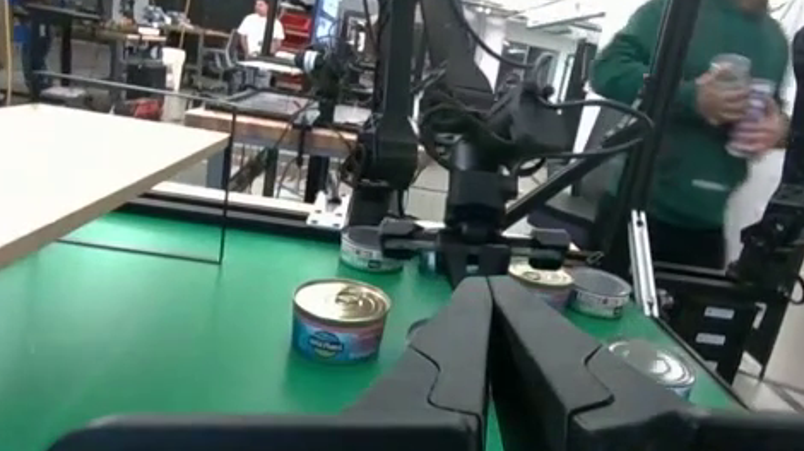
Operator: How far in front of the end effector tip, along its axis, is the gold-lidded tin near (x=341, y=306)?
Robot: 33.0 cm in the pointing direction.
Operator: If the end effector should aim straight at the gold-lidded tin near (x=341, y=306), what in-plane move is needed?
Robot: That's 10.0 cm left and 19.0 cm down.
